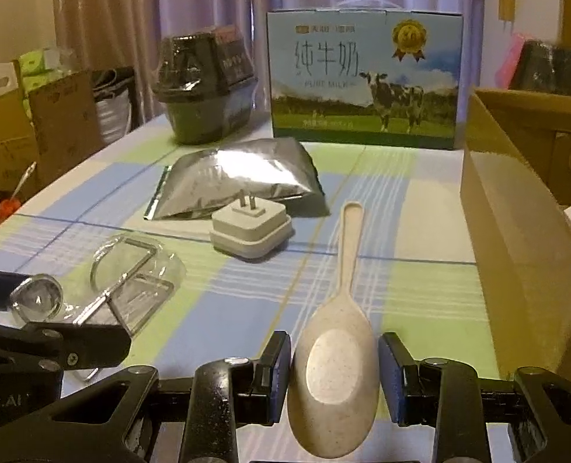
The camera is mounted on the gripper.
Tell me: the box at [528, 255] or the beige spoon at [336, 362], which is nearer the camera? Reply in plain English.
Closer: the beige spoon
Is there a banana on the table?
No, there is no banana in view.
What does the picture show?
A robot gripper is positioned around a pale spoon on a plaid-covered table, with boxes, a silver pouch and other items around it.
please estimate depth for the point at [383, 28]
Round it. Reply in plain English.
That's 20 in.
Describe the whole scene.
A table with a blue, green and white plaid covering holds a pale spoon, a white plug adapter, a silver pouch and a clear glass or plastic item. A milk carton box with a cow on it and a dark container stand at the back, with cardboard boxes at the sides. Black gripper fingers are at the bottom, on either side of the spoon.
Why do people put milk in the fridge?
To slow down spoiling.
